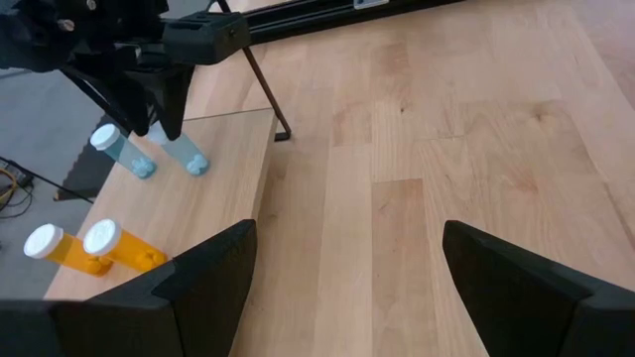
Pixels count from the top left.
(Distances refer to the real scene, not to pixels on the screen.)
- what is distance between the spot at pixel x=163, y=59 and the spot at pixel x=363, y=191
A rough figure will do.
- Somewhere around 200 mm.
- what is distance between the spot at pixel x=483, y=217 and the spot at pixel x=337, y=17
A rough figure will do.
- Somewhere around 354 mm.
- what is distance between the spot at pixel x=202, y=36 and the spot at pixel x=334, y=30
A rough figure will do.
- Somewhere around 336 mm.
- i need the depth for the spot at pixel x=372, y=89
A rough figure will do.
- Approximately 386 mm.
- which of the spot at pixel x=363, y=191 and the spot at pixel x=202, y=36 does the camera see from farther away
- The more distant is the spot at pixel x=363, y=191.
